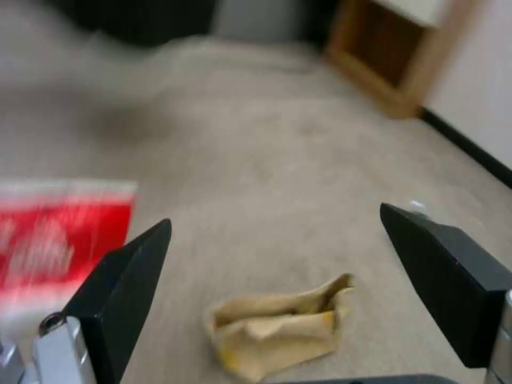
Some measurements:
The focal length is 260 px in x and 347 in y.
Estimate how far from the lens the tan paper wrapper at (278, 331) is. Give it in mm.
Around 289 mm.

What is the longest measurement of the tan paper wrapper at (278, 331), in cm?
Best guess, 16.0 cm.

